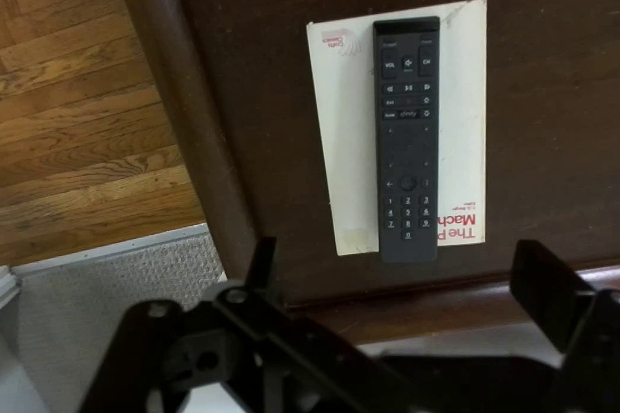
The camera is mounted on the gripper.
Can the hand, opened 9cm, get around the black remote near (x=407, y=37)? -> Yes.
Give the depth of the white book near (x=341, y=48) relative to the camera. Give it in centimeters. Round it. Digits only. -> 32
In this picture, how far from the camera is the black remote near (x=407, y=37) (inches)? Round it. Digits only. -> 12
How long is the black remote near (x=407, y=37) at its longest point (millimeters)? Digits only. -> 187
